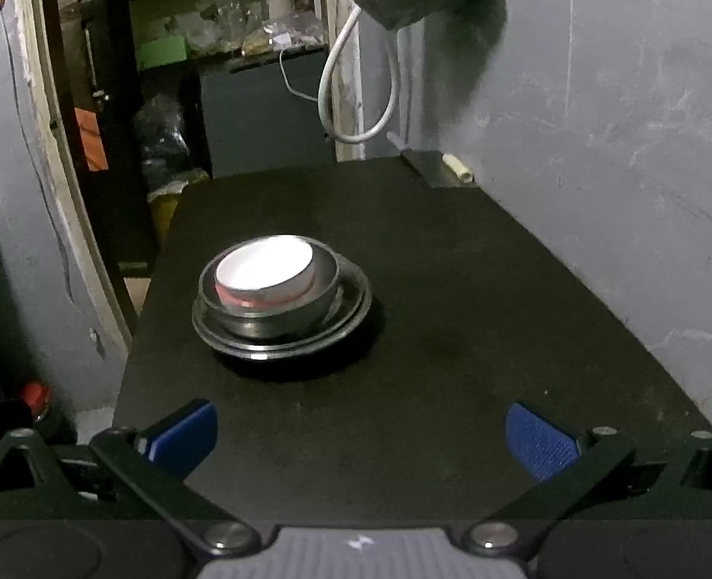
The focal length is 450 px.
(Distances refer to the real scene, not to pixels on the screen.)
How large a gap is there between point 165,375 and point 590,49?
516 mm

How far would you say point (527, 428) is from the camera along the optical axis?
0.378 feet

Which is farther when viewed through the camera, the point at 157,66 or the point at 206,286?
the point at 157,66

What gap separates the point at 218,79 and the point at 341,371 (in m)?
1.177

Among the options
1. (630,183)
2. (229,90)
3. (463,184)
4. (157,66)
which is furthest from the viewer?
(157,66)

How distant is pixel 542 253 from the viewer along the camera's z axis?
51.5cm

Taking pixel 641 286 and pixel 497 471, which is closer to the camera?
pixel 497 471

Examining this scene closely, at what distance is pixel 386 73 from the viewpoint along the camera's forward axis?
37.02 inches

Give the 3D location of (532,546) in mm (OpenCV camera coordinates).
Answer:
(23, 34, 50)

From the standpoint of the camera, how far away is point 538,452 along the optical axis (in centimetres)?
10.6

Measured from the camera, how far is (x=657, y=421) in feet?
0.965

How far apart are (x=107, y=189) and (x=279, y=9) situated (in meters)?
1.156

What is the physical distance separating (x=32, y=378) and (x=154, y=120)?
1.205m

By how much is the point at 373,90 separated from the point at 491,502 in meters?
0.929

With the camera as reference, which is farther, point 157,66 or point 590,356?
point 157,66

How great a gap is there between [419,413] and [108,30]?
178.7cm

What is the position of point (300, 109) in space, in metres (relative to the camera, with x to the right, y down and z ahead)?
(-0.174, -0.561, 1.321)

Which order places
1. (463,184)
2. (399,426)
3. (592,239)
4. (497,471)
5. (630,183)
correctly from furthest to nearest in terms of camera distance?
(463,184), (592,239), (630,183), (399,426), (497,471)

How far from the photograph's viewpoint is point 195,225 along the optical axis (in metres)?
0.628

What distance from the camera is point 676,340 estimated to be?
12.95 inches

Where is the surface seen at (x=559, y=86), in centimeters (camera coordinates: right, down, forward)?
(22.7, -22.8, 43.4)

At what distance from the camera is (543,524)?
5.4cm

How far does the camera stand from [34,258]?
38.48 inches
